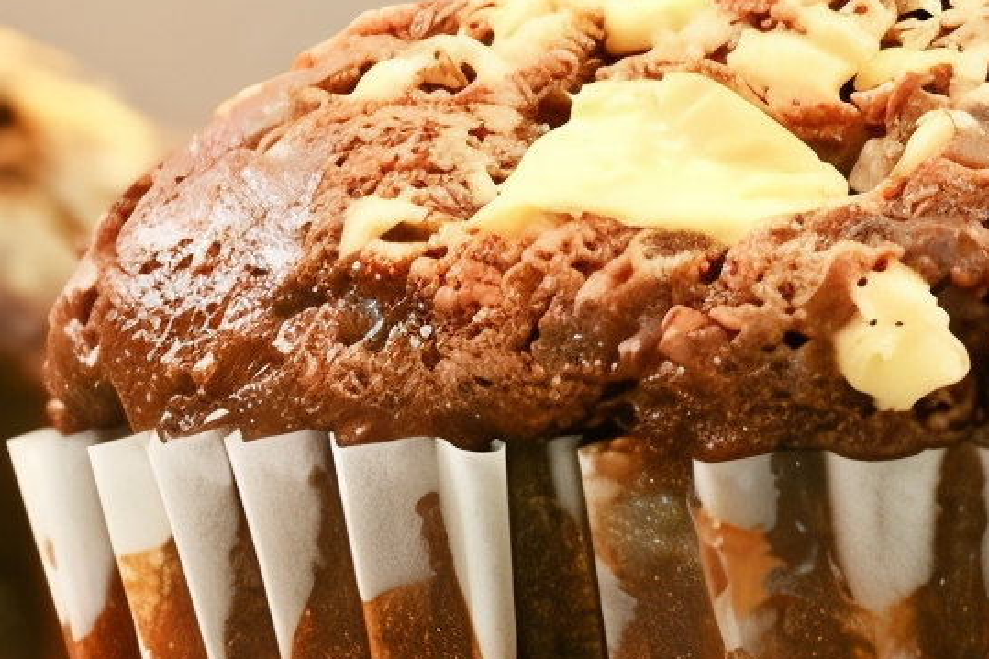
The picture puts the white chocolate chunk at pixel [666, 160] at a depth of 17.0 cm.
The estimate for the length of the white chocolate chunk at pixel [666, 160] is 1.5 cm.
